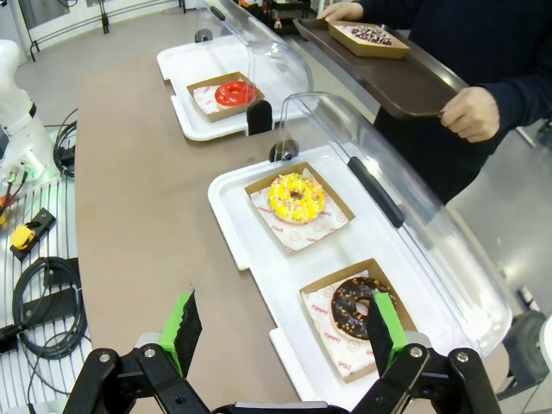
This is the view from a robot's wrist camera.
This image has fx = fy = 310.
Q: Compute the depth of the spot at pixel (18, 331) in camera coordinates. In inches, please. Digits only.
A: 18.3
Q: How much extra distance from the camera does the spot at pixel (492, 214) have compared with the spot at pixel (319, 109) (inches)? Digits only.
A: 51.9
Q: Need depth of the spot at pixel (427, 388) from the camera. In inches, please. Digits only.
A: 3.4
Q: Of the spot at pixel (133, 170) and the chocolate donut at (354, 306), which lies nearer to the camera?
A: chocolate donut at (354, 306)
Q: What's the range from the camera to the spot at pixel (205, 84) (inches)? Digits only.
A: 27.4
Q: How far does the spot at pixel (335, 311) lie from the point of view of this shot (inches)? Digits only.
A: 16.0
